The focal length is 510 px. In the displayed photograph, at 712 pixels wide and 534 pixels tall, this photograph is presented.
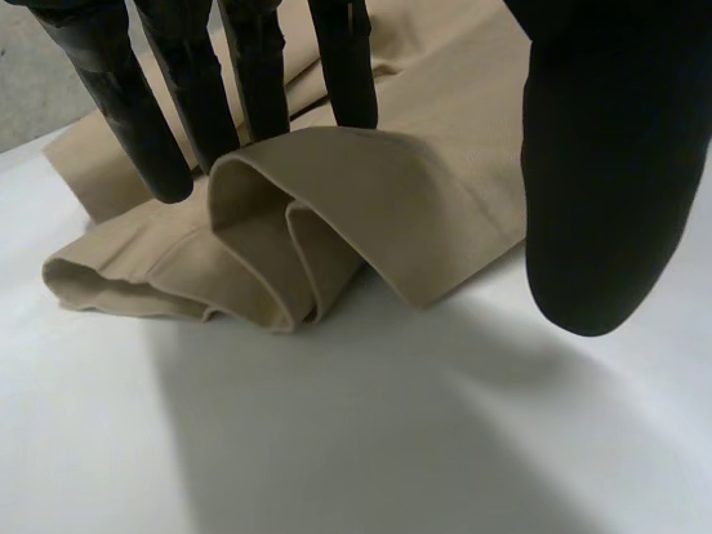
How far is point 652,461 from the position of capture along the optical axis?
178 mm

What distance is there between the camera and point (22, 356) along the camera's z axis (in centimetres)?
29.8

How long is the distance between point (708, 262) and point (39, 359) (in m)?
0.358

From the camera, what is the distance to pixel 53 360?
290mm

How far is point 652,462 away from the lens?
178mm

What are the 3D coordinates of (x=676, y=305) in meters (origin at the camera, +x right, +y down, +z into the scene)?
(0.139, 0.016, 0.221)

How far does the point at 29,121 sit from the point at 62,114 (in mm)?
40

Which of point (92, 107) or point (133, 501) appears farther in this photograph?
point (92, 107)

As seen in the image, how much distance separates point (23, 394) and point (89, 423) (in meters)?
0.058

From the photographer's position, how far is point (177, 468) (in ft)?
0.724

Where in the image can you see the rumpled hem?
(305, 235)

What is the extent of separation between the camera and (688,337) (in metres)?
0.208

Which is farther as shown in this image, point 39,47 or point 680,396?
point 39,47

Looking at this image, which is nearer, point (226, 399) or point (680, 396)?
point (680, 396)

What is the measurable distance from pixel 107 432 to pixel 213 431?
58 millimetres

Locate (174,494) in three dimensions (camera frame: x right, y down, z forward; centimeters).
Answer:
(-7.7, 9.7, 21.2)

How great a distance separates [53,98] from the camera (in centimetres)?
62.1

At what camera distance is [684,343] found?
8.14 inches
